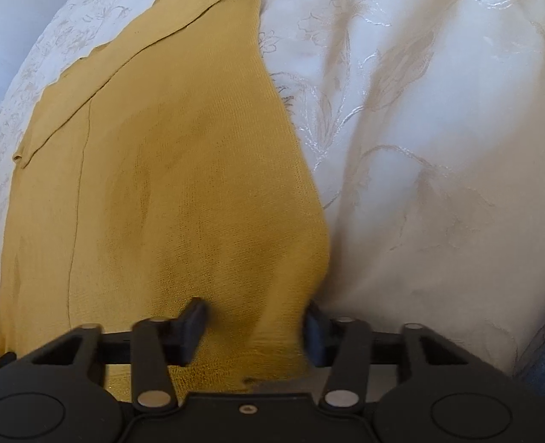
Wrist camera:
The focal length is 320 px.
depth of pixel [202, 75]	8.5 inches
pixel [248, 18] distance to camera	8.9 inches
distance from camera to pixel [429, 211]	4.9 inches
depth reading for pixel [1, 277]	11.6 inches
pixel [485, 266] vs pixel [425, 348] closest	pixel [425, 348]
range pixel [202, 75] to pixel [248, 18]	2.7 inches
